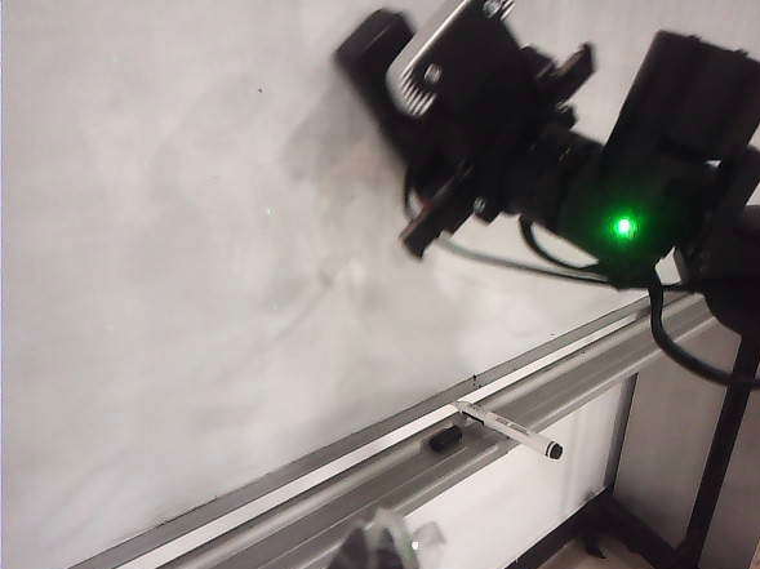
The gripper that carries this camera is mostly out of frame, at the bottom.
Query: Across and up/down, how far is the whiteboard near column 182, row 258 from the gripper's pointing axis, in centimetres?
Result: left by 14.0 cm; down by 6.6 cm
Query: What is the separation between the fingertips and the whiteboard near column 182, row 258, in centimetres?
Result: ~30.5 cm
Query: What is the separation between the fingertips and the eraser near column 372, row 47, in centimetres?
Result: ~32.8 cm
